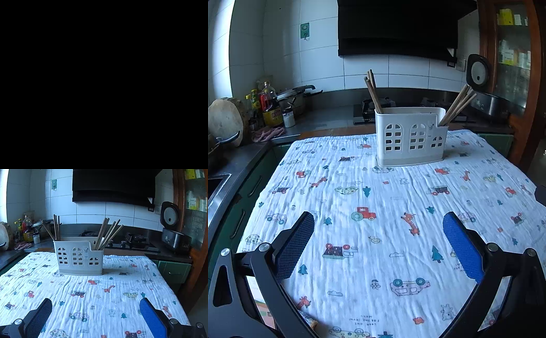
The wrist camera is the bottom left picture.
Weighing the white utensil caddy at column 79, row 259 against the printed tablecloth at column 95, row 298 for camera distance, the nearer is the printed tablecloth.
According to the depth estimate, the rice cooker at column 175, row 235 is 0.83 m from the camera.
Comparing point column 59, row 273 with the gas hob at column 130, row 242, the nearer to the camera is point column 59, row 273.
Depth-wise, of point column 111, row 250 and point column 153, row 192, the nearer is point column 111, row 250.
